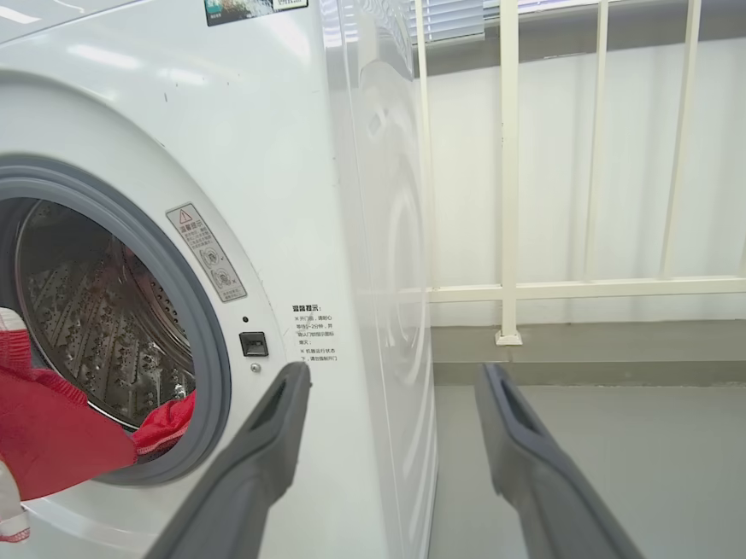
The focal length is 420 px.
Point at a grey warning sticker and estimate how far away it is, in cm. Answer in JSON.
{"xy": [184, 216], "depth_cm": 31.6}
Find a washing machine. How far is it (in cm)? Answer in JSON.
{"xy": [126, 165], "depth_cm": 31.0}
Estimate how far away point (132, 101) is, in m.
0.28
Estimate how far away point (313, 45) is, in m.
0.24
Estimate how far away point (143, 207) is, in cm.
32.1
